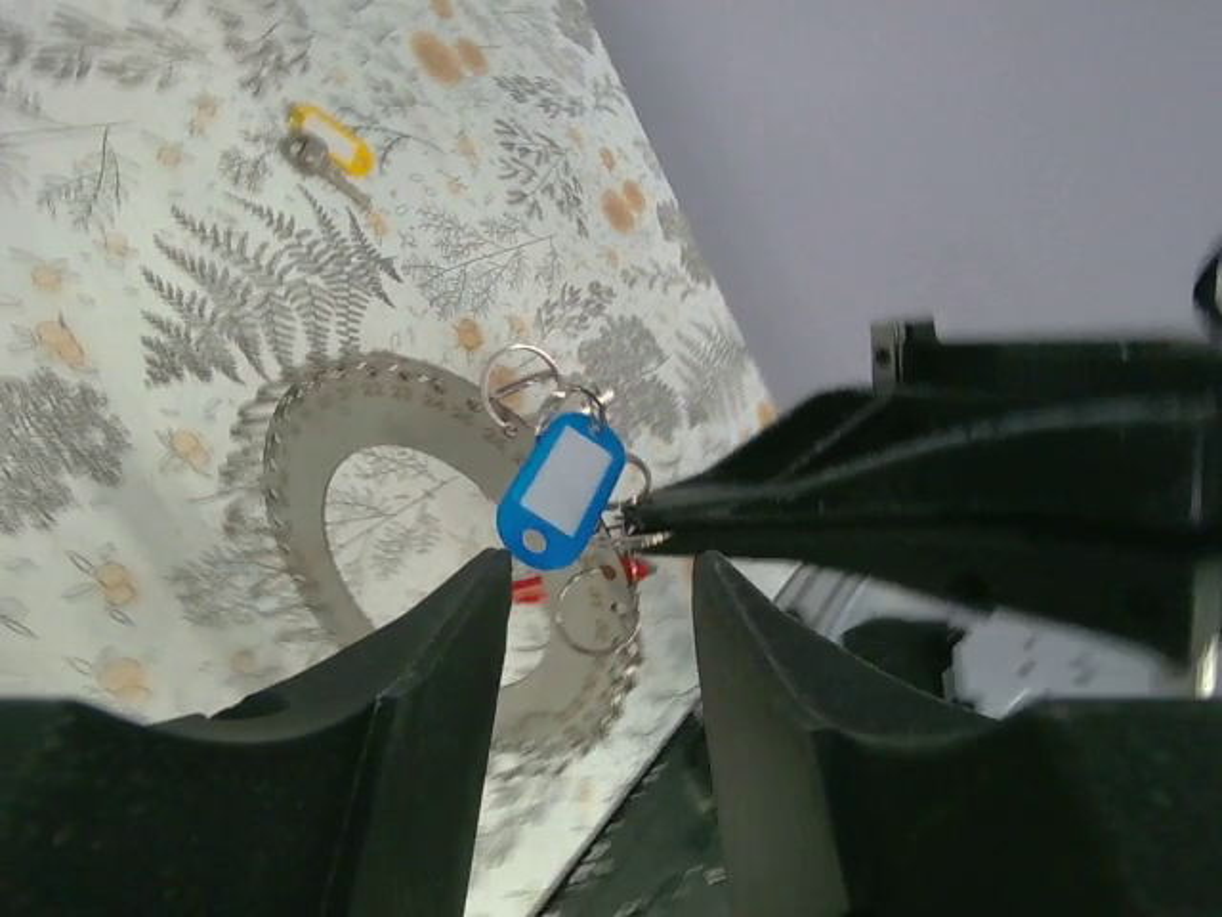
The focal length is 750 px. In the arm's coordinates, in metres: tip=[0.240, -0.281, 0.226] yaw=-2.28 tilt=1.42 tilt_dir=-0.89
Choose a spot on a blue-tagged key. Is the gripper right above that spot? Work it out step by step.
Blue-tagged key: pixel (548, 514)
Where the gripper would land: (168, 685)
Error right in the picture ≈ 0.005 m
Error up in the picture ≈ 0.016 m
Picture right, in the arm's axes = (cos(yaw), sin(yaw)) = (cos(-2.28), sin(-2.28)) = (-0.651, -0.759)
Picture up, in the arm's axes = (-sin(yaw), cos(yaw)) = (0.759, -0.651)
Move = error right × picture right + error up × picture up = 0.005 × (-0.651, -0.759) + 0.016 × (0.759, -0.651) = (0.009, -0.014) m
New position = tip + move = (0.240, -0.281) + (0.009, -0.014) = (0.249, -0.295) m
Distance to move = √(0.009² + (-0.014)²) = 0.017 m
Lined up (within 0.02 m)? 0.017 < 0.02, so yes
